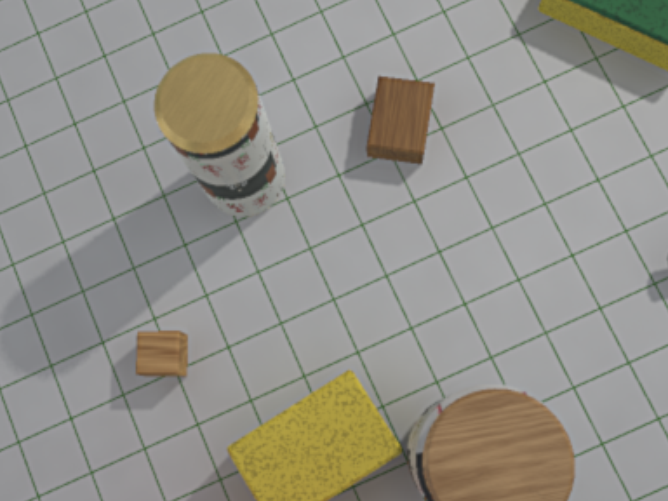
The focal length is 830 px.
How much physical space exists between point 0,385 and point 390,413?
9.82 inches

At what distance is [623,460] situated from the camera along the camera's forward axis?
1.625ft

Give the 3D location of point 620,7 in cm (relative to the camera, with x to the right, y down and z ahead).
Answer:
(17.4, -14.8, 52.0)

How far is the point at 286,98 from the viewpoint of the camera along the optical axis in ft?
1.819

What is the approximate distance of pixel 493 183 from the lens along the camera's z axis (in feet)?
1.756

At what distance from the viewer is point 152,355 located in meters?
0.496

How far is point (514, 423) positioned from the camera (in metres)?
0.377

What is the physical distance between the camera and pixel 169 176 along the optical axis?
21.53 inches

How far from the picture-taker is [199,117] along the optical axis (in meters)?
0.411

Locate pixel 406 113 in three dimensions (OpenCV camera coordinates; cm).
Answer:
(4.5, -8.5, 52.3)

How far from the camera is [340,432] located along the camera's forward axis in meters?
0.468

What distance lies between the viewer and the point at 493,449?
14.74 inches

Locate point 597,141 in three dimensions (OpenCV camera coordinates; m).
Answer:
(0.167, -0.069, 0.538)

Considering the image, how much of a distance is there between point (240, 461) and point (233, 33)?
0.285 meters
